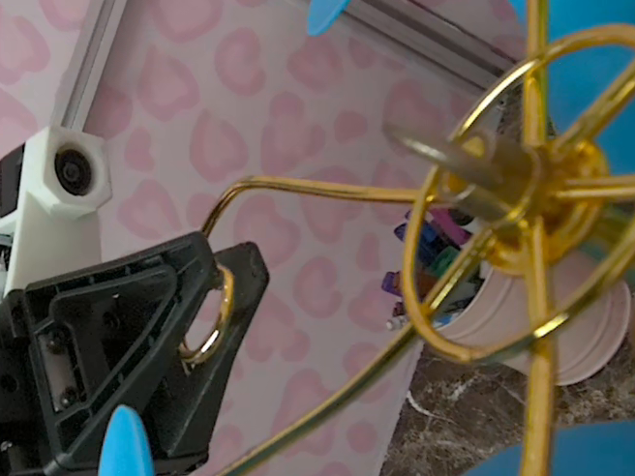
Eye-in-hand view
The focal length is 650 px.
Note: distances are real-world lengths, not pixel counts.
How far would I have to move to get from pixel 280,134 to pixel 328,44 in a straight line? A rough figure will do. about 10 cm
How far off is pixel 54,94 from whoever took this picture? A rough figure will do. about 58 cm
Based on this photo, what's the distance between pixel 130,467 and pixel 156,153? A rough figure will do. about 55 cm
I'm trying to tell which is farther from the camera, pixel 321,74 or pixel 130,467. pixel 321,74
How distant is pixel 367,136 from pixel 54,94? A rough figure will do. about 32 cm
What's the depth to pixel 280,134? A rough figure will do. about 68 cm
